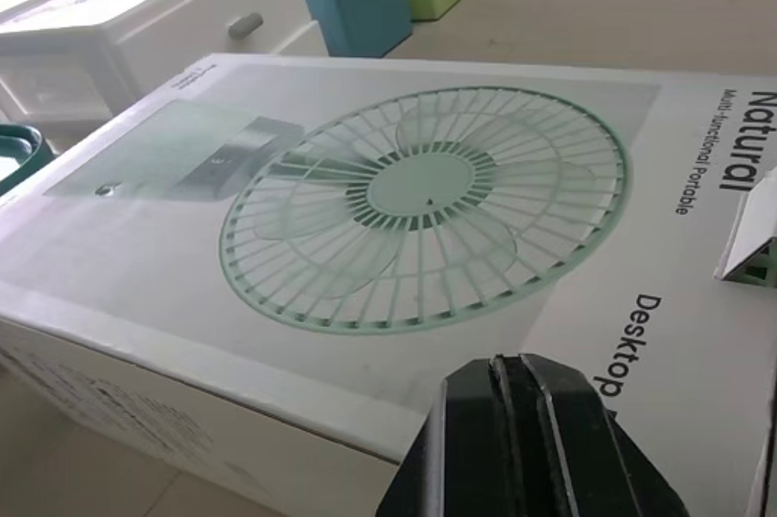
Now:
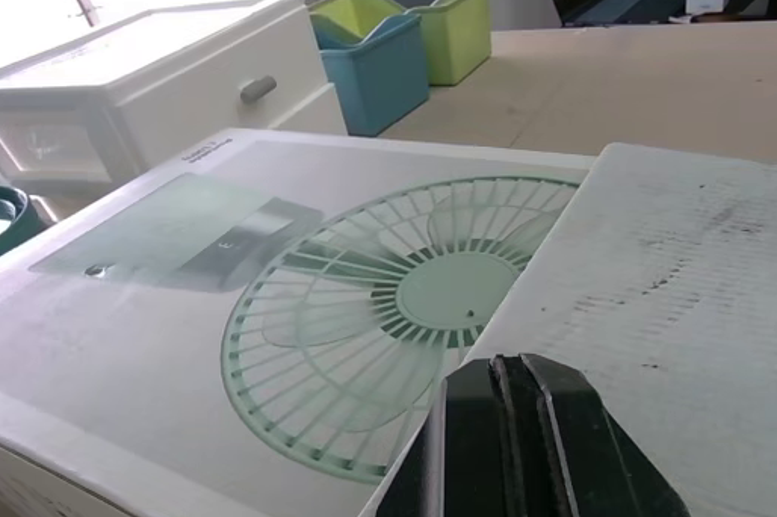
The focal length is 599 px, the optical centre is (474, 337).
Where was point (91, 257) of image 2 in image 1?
[98, 179]
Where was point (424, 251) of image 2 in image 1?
[392, 155]
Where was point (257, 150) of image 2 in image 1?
[243, 78]
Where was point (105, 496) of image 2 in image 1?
[131, 360]
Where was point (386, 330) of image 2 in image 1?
[358, 220]
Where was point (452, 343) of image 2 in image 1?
[413, 227]
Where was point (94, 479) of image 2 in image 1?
[122, 348]
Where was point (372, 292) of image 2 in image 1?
[347, 191]
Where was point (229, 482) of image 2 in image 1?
[230, 342]
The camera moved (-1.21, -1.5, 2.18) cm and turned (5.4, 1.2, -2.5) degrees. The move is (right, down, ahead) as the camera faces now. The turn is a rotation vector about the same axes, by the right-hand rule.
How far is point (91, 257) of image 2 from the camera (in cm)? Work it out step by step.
Match in image 1: (98, 179)
Lens distortion: small
Corrected for the turn = (98, 179) rotated by (-5.4, -1.2, 2.5) degrees = (95, 220)
Shift in y = 220 - 257 = -37 px
Pixels from centre = 220 - 337 = -117 px
Depth = (focal length * move down - pixels from centre * move ahead) / shift = (599 * (-1.5) - (-117) * 2.18) / (-37) = (-898.5 - (-255.06)) / (-37) = -643.44 / (-37) = 17.4 cm
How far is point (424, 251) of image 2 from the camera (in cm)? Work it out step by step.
Match in image 1: (392, 155)
Lens distortion: small
Corrected for the turn = (392, 155) rotated by (-5.4, -1.2, 2.5) degrees = (388, 211)
Shift in y = 211 - 251 = -40 px
Pixels from centre = 211 - 337 = -126 px
Depth = (focal length * move down - pixels from centre * move ahead) / shift = (599 * (-1.5) - (-126) * 2.18) / (-40) = (-898.5 - (-274.68)) / (-40) = -623.82 / (-40) = 15.6 cm
